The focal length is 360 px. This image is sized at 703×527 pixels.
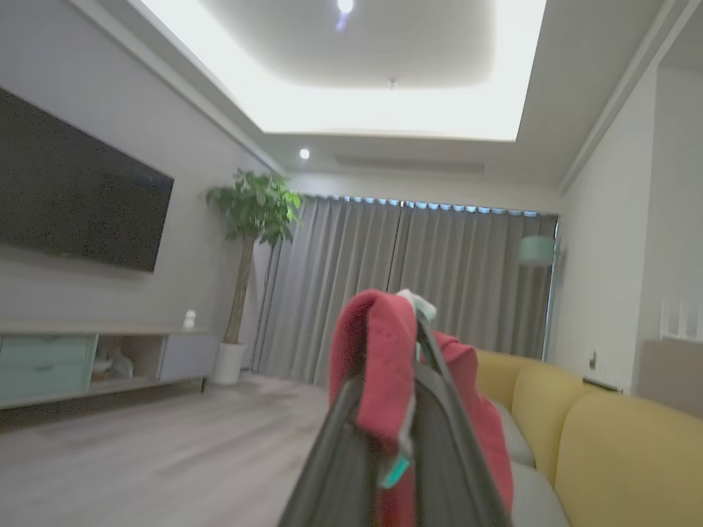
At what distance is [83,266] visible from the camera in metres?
2.344

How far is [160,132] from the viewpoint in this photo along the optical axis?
277.8 centimetres

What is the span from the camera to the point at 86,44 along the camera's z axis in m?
2.285

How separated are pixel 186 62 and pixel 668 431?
10.627ft

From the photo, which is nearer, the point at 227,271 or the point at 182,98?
the point at 182,98

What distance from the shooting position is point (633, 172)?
5.442ft

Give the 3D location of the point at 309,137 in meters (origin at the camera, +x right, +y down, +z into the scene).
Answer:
(-0.372, -1.145, 3.457)

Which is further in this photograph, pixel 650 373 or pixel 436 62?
pixel 436 62

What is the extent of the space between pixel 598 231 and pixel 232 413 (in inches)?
104.22

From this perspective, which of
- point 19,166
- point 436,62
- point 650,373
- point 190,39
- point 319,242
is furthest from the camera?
point 319,242

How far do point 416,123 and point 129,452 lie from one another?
2.783 meters

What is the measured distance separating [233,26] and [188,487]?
2.513 metres

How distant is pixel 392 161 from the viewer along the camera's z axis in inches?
141.13

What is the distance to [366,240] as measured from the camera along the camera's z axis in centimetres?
380.8

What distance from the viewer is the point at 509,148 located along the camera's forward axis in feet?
9.500

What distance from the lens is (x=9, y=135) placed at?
189.2cm

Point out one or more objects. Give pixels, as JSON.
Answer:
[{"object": "held red garment", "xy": [377, 351]}]

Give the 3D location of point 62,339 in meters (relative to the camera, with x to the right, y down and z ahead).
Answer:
(-1.434, 0.381, 1.913)
